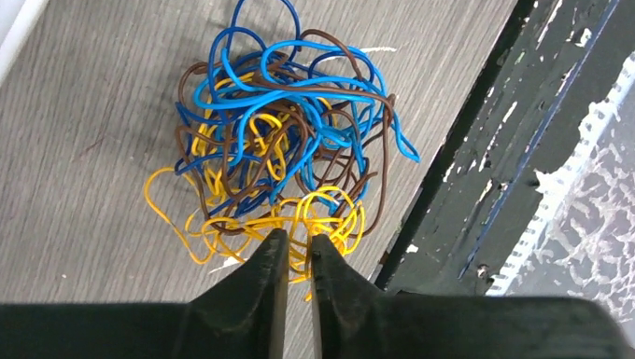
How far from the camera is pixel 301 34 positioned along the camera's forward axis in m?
0.188

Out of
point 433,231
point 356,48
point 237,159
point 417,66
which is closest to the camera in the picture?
point 237,159

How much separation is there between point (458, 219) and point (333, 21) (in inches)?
6.46

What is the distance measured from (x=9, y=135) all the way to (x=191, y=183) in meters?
0.076

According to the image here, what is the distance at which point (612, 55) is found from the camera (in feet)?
0.933

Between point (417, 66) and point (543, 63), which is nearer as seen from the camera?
point (417, 66)

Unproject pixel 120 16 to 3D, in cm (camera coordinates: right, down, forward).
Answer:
(-7.9, -6.5, 15.9)

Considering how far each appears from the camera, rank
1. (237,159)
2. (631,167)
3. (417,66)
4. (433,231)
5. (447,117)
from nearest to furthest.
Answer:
(237,159)
(417,66)
(447,117)
(433,231)
(631,167)

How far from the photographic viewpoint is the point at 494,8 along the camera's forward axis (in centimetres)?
23.3

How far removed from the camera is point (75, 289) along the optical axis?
19.2 centimetres

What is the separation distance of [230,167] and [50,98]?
7.8cm

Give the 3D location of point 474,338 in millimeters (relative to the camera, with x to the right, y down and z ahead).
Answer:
(13, 13, 33)

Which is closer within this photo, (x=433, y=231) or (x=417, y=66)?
(x=417, y=66)

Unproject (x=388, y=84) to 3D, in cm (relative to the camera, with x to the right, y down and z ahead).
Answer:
(3.9, -5.2, 22.3)

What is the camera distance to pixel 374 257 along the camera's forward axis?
0.269 meters

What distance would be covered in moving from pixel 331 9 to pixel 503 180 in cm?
17.6

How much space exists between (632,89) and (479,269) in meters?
0.176

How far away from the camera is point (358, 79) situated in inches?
7.24

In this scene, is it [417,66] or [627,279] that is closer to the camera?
[417,66]

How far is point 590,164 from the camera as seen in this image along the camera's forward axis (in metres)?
0.321

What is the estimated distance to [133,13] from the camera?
0.528 feet

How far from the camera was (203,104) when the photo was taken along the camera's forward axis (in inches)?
5.91

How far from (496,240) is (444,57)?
15.3 centimetres
